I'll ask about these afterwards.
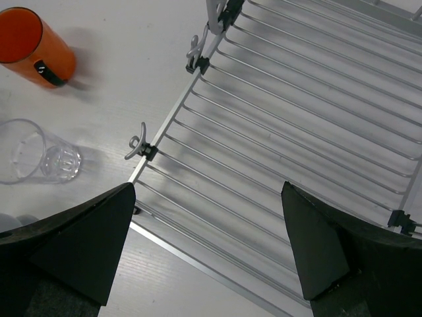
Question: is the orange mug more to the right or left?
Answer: Left

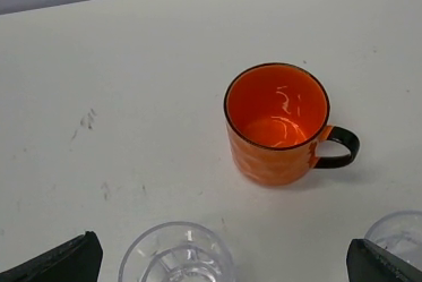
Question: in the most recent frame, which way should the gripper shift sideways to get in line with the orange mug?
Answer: Right

